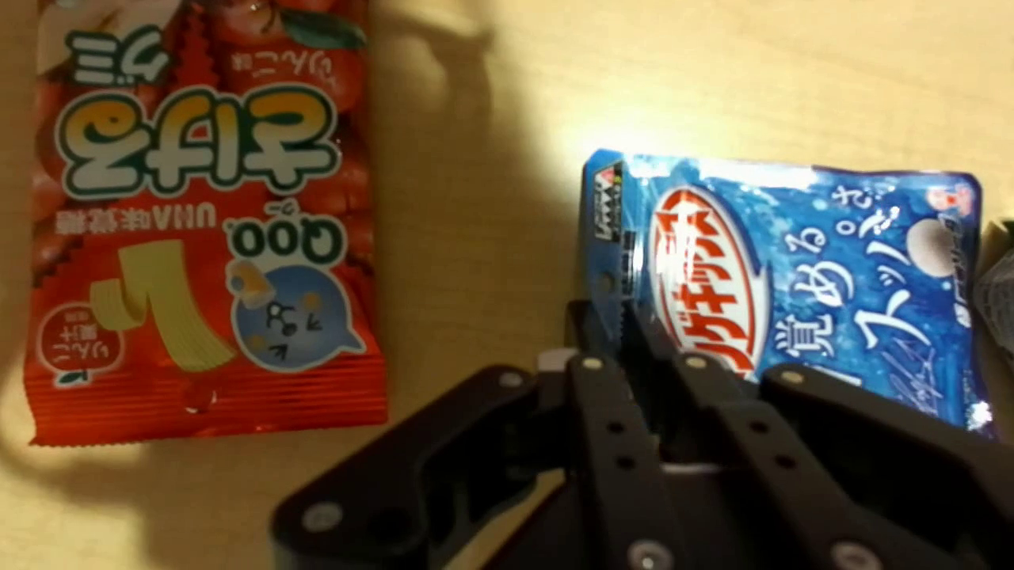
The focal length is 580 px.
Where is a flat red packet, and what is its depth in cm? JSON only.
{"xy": [207, 199], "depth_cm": 16.6}
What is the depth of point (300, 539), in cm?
7.9
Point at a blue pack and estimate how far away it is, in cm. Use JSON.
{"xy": [817, 285], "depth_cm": 16.3}
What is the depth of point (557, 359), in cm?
14.2
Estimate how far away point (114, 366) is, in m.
0.167
